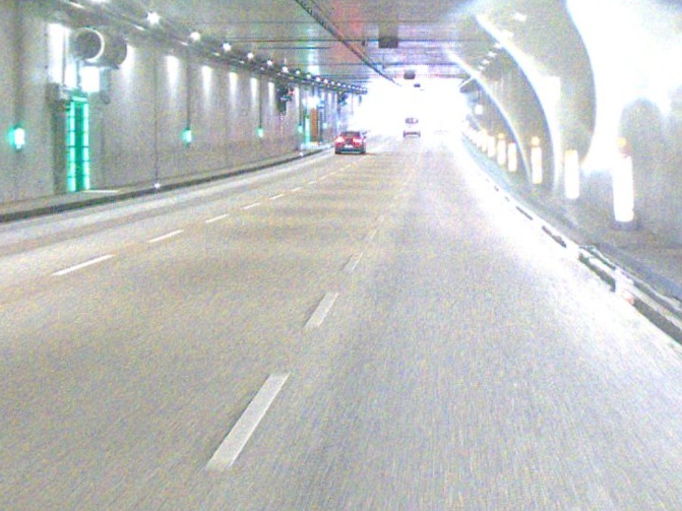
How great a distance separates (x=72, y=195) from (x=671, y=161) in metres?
17.6

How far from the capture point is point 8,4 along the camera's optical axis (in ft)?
116

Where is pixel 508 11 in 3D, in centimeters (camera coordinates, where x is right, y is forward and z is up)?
(488, 4746, 679)

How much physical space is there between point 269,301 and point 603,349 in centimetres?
445

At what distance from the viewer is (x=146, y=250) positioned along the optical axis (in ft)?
74.5

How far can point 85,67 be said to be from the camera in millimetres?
42426

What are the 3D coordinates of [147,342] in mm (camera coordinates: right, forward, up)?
(-1439, 12572, -620)

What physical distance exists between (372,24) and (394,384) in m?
44.1

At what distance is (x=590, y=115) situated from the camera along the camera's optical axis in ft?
118

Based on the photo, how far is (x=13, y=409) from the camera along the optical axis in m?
9.49

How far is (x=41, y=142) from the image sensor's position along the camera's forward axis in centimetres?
3839

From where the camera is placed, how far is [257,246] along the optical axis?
24.2 meters

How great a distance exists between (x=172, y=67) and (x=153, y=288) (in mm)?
40264

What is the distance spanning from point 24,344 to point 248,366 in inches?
79.0

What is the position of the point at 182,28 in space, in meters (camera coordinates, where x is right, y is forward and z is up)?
(-5.49, 57.25, 7.52)

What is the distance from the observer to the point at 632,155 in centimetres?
2673

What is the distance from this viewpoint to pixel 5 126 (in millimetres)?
35241
